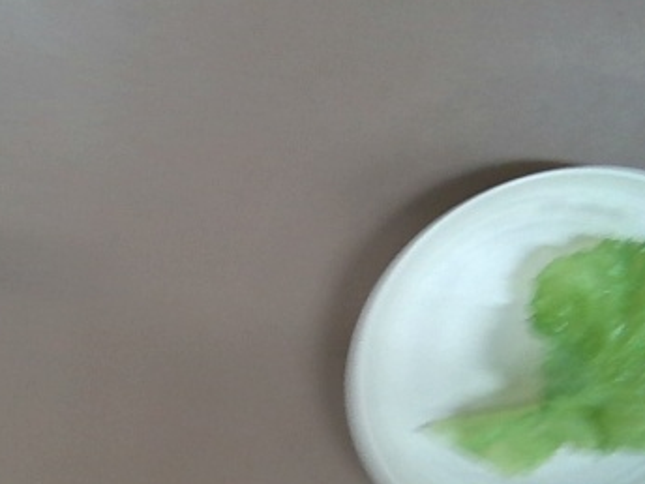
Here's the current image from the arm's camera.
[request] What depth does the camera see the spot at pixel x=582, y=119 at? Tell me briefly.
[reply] Maybe 40.3 centimeters.
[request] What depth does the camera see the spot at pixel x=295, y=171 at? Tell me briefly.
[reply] Maybe 39.9 centimeters.
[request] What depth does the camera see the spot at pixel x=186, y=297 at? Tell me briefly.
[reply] Maybe 41.0 centimeters.
